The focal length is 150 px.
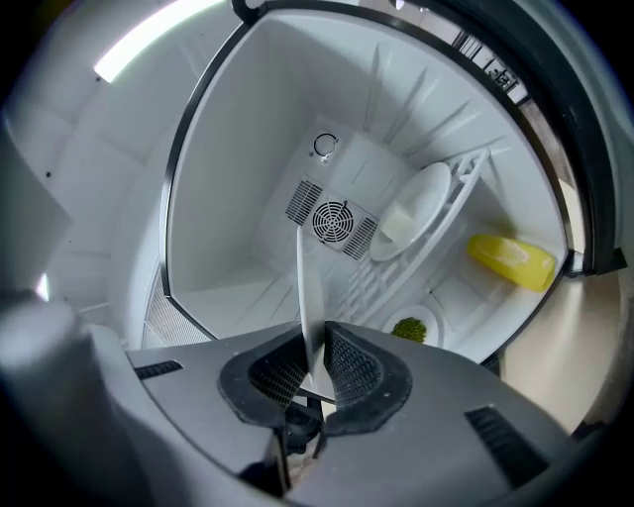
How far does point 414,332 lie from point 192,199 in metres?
0.394

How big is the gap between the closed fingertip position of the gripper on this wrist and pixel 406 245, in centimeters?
11.3

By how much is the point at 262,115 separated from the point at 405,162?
244 mm

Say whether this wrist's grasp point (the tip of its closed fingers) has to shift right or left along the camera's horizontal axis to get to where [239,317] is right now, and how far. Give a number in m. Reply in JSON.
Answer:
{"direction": "left", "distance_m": 0.120}

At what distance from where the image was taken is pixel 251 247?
0.332 meters

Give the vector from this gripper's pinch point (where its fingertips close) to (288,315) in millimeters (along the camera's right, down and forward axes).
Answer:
(-49, 72, 163)

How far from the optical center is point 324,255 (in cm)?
32.5

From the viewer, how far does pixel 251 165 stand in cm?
18.5

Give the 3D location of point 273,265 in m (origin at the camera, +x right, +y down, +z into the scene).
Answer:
(-0.107, 0.039, 0.350)

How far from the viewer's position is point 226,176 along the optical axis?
0.157 m

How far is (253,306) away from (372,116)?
0.351 metres

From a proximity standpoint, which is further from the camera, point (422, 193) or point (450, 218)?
point (422, 193)

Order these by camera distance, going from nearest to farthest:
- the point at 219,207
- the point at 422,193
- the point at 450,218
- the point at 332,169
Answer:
the point at 450,218 < the point at 422,193 < the point at 219,207 < the point at 332,169

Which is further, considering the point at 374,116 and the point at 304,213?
the point at 304,213

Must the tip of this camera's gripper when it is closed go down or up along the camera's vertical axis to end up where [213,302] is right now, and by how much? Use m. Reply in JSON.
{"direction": "down", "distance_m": 0.032}

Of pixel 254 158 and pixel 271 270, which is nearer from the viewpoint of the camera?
pixel 254 158

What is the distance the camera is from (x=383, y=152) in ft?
0.758

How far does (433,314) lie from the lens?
0.704 feet

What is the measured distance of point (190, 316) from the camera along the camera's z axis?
17.4cm

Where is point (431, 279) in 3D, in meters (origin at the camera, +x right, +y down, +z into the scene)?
(0.239, 0.063, 0.270)

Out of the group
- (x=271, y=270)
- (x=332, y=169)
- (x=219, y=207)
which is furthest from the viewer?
(x=271, y=270)

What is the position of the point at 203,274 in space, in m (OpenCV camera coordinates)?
(-0.189, 0.041, 0.210)

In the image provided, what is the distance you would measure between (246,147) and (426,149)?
234 mm

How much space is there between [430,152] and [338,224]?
0.624 ft

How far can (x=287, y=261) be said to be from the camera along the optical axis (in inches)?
13.54

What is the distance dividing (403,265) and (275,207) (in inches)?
10.49

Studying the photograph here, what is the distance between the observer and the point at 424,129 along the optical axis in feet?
0.391
